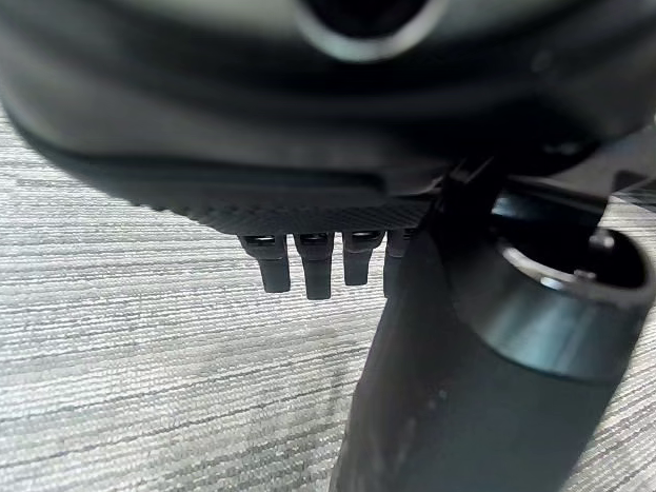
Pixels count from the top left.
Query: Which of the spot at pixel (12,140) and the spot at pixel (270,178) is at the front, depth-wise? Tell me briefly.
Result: The spot at pixel (270,178) is nearer.
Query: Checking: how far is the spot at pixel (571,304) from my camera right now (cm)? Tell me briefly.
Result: I'd say 4.7 cm.
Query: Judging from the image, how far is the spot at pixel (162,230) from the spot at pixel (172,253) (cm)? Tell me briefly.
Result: Approximately 3.3 cm.
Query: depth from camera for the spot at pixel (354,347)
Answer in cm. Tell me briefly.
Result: Somewhere near 27.3 cm.
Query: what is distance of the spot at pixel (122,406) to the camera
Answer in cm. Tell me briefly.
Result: I'd estimate 20.9 cm.
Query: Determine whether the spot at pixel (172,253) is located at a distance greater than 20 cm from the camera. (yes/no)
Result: Yes.
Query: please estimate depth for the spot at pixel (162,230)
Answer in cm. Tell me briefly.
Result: It's 32.6 cm away.
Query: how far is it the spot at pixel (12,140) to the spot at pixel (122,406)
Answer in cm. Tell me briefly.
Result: Best guess: 36.1 cm.
